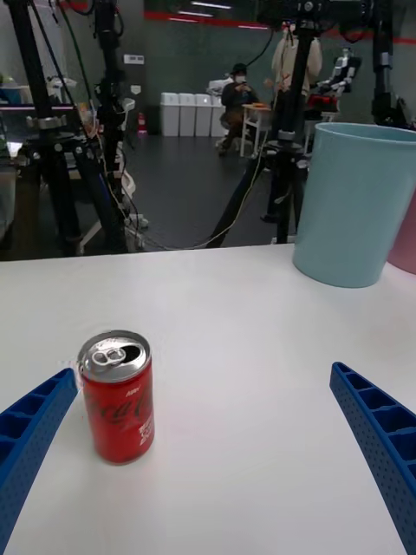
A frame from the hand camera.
Input: Determine the additional camera distance of point 379,62 over the blue bin at 355,204. Roughly is fine.
Output: approximately 27 centimeters
Input: please estimate depth for the can at 117,396
Roughly is fine.
Output: approximately 23 centimeters
Input: Estimate, in the real 3D scene, the distance from the can at 117,396 to the blue bin at 355,204. Roughly is fine.
Output: approximately 40 centimeters
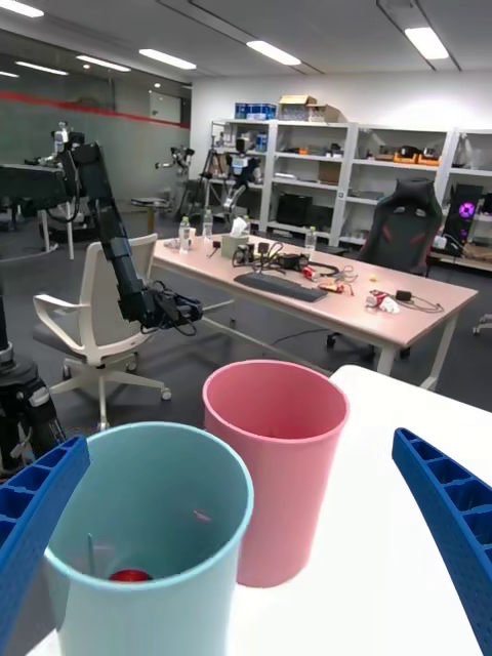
Input: Determine the additional camera distance of point 246,9 over the light blue bin at 142,543. Roughly is fine.
Output: approximately 416 centimeters
Input: please estimate depth for point 461,419
Roughly is fine.
Output: approximately 84 centimeters
Input: Estimate, in the real 3D scene, the distance from the light blue bin at 142,543 to point 246,9. Roughly is fine.
Output: approximately 571 centimeters
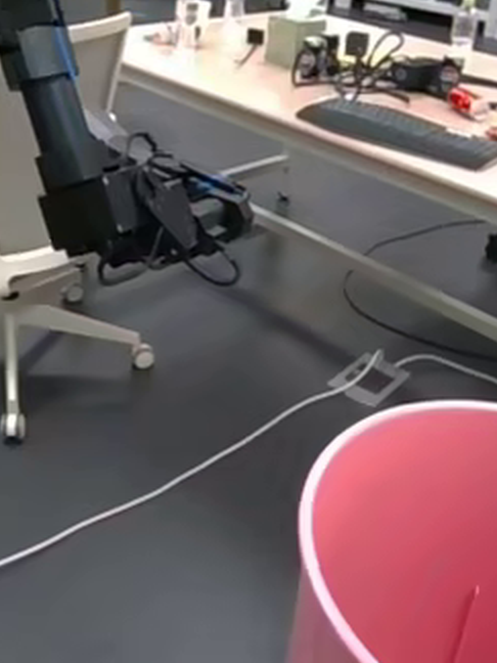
Input: Determine the additional camera distance of point 318,54 over the cluttered workbench at 479,146. Roughly is fine.
Output: approximately 37 centimeters
Input: please estimate depth for point 373,156
Roughly is fine.
Output: approximately 159 centimeters
Input: Estimate, in the real 3D scene, the distance from point 283,479 to the cluttered workbench at 479,146. Roughly is fine.
Output: approximately 86 centimeters
